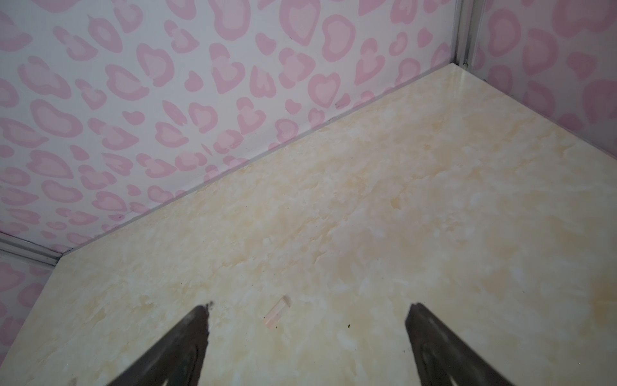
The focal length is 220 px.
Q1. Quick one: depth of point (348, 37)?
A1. Roughly 41.7 centimeters.

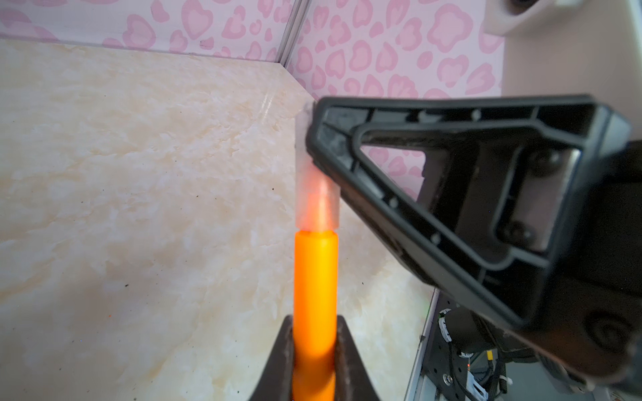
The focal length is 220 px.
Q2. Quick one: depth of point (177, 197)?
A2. Roughly 30.4 centimeters.

